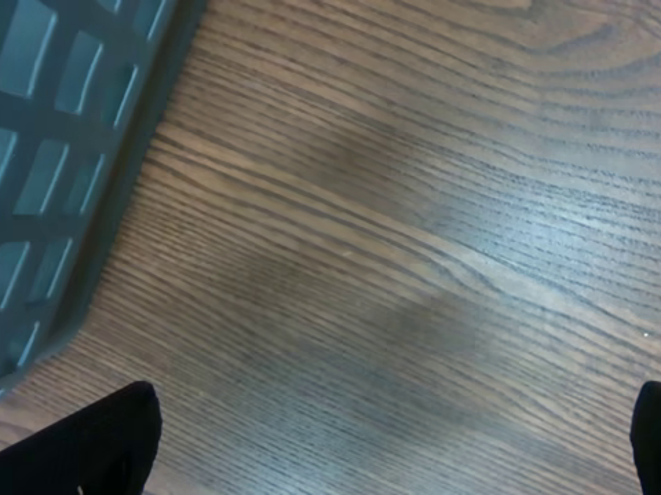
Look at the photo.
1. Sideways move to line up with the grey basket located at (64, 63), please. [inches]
left 4.0
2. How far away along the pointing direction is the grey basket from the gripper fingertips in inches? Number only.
3.0
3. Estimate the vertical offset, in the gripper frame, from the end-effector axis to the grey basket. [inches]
up 2.5
